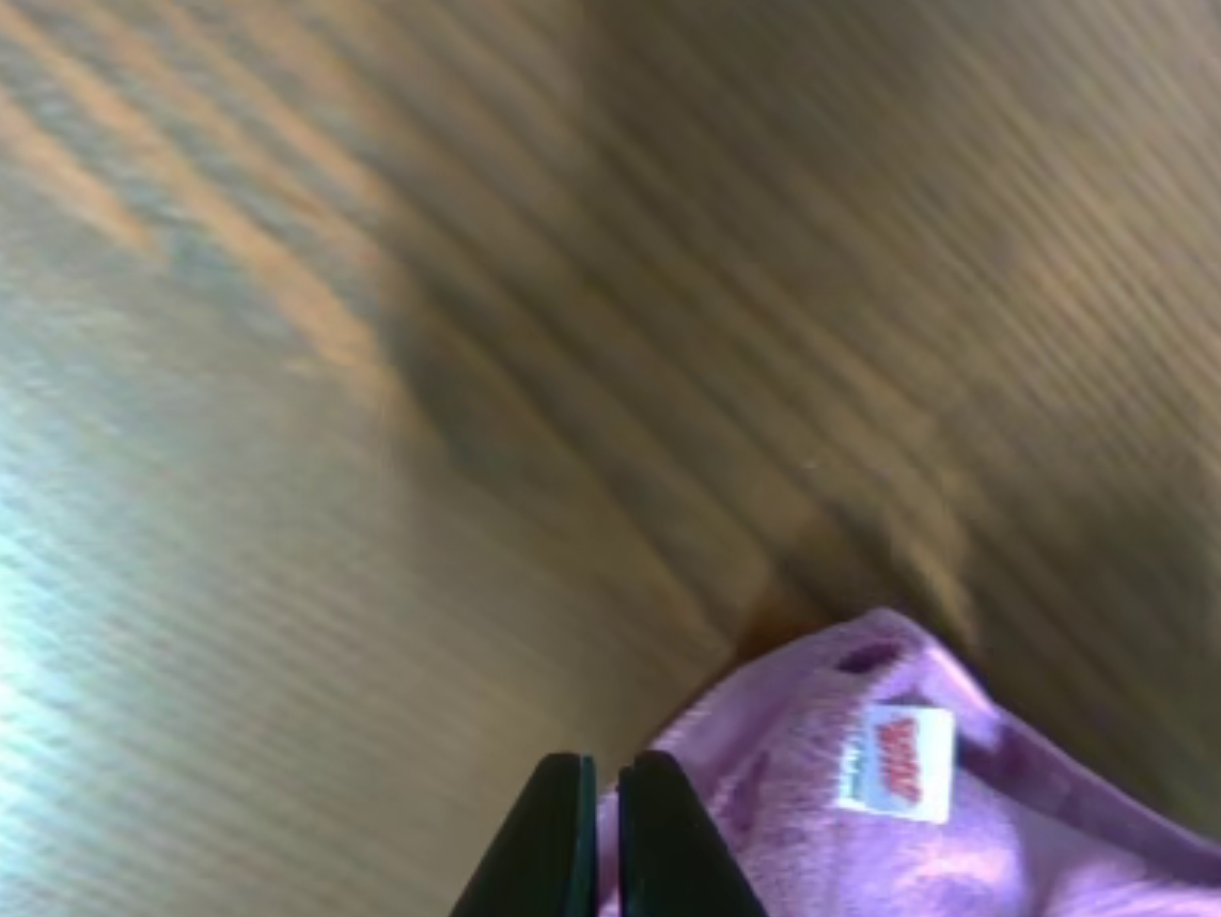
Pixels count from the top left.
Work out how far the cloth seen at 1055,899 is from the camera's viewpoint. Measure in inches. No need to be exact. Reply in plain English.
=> The camera is separated from the cloth seen at 1055,899 by 8 inches.
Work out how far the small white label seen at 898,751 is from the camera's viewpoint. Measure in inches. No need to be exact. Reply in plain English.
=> The camera is separated from the small white label seen at 898,751 by 7 inches.
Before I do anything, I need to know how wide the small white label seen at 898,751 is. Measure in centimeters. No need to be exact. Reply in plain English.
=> The small white label seen at 898,751 measures 2 centimeters across.
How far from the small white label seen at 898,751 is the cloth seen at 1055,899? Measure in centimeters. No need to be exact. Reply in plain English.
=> The estimated distance from the small white label seen at 898,751 to the cloth seen at 1055,899 is 5 centimeters.
